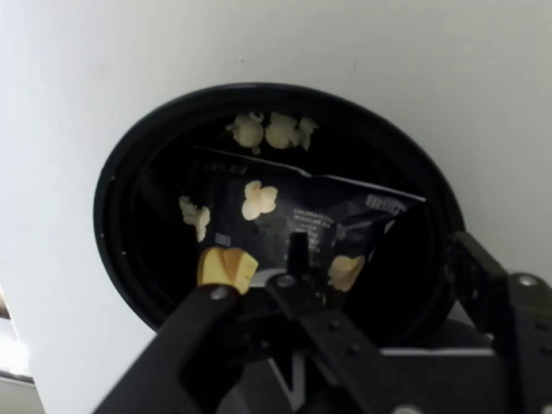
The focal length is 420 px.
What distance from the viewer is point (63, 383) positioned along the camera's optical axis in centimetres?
39.9

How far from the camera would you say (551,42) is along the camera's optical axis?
0.185 metres

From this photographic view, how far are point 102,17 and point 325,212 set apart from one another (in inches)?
5.74

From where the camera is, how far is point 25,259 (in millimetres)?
316

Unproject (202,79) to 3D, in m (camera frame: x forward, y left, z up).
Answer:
(0.221, 0.038, 0.066)

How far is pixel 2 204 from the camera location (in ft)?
0.957

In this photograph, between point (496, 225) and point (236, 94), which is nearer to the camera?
point (236, 94)

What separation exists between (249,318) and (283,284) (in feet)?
0.045

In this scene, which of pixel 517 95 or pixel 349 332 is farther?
pixel 517 95

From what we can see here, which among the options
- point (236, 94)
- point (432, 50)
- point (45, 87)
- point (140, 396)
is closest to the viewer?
point (140, 396)

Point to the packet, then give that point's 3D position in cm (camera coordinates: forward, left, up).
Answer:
(280, 207), at (19.6, -0.2, 0.0)

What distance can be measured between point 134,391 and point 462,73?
19.2 cm

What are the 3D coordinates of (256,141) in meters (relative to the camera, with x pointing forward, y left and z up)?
(0.226, 0.010, 0.035)

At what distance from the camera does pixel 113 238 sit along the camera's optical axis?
0.733ft

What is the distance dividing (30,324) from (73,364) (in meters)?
0.054

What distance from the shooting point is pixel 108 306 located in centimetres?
33.1

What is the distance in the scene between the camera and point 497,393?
8.1cm

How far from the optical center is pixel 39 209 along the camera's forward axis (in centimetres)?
28.8
